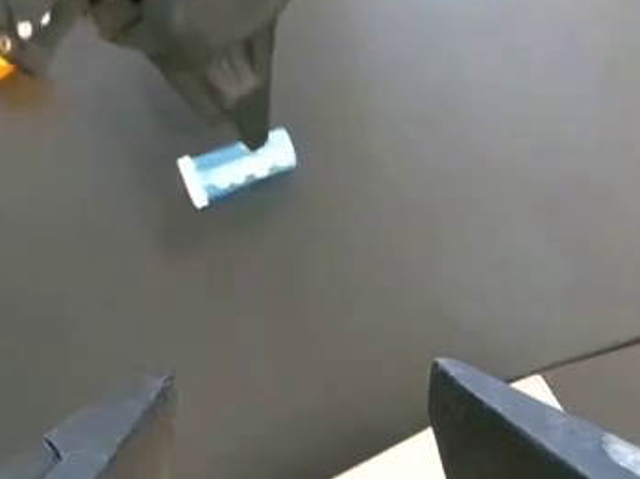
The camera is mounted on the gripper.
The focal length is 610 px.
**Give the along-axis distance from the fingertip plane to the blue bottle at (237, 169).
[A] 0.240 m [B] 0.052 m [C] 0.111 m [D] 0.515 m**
A

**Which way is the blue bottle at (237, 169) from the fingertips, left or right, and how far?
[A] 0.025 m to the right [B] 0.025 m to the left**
B

